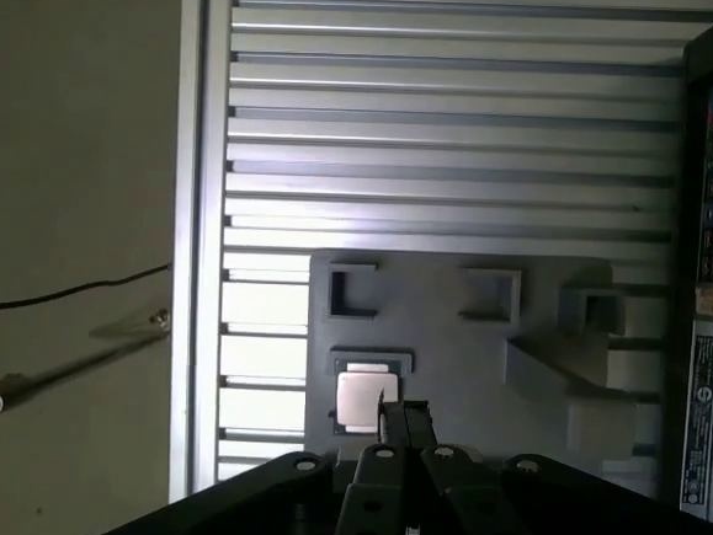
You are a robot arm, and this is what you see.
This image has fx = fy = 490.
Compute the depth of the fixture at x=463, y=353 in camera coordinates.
34.9 cm
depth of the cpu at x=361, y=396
33.7 cm
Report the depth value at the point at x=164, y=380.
120.8 cm
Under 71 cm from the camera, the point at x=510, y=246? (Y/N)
Y
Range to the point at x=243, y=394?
36.2 cm
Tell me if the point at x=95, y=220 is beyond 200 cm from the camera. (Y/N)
N
